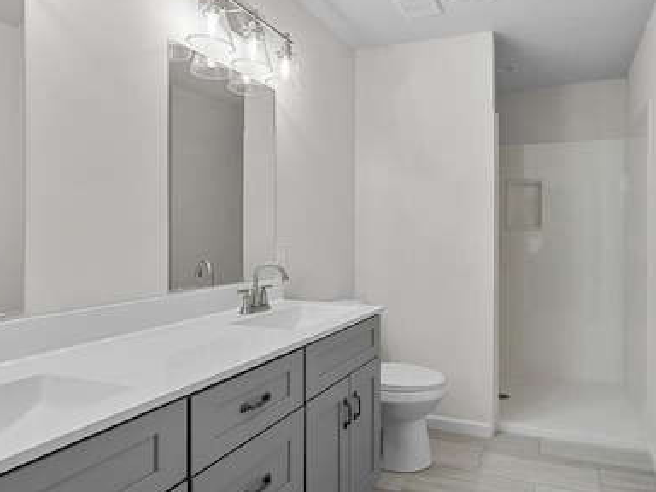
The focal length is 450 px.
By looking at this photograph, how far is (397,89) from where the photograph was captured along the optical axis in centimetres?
286

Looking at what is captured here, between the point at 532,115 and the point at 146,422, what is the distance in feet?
11.8

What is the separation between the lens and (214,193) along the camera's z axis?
198 cm

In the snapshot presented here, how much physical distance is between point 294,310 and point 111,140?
93 cm

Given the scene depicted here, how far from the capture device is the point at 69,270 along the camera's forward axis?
147cm

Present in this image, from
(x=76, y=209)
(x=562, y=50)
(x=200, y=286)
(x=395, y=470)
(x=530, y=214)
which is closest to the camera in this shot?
(x=76, y=209)

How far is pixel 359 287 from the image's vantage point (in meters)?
3.03

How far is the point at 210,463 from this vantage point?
3.67ft

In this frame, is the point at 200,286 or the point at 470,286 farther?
the point at 470,286

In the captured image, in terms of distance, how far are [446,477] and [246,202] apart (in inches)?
65.5

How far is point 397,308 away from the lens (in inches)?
115

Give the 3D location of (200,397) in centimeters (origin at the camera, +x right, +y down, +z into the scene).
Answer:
(-27, 34, 109)

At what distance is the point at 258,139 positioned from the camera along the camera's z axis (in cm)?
218

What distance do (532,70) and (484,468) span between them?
272 centimetres

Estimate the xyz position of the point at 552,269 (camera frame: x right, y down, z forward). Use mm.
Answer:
(1907, 196, 3509)

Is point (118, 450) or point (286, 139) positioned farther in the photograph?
point (286, 139)

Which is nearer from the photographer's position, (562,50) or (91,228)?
(91,228)

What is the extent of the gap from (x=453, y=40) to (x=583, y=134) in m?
1.50

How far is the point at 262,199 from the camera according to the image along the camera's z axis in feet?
7.25

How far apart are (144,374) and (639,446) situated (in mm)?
2585

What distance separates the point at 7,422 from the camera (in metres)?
1.11

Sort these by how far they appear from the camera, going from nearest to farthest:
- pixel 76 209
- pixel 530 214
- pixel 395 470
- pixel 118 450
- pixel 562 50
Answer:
1. pixel 118 450
2. pixel 76 209
3. pixel 395 470
4. pixel 562 50
5. pixel 530 214

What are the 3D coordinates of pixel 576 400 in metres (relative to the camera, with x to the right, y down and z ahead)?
(1.81, 1.13, 2.99)
